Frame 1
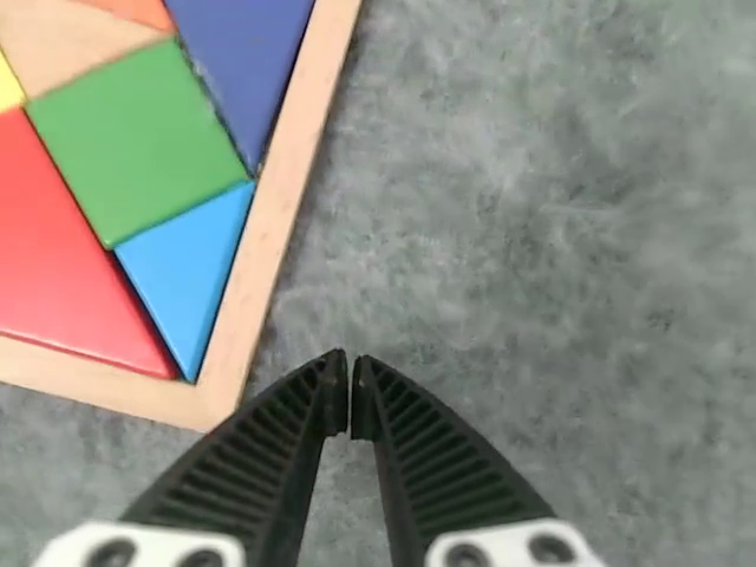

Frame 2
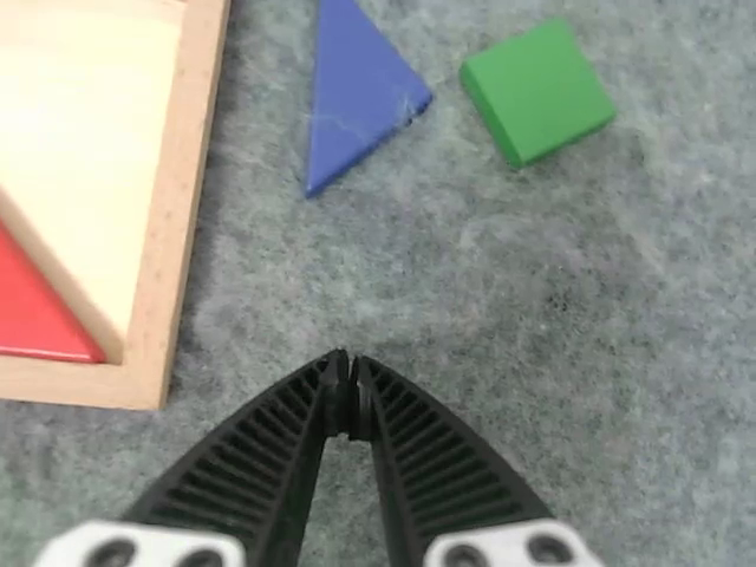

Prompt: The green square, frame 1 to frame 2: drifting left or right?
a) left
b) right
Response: b

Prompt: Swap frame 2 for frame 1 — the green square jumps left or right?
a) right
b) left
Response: b

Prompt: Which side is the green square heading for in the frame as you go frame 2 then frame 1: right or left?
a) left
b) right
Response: a

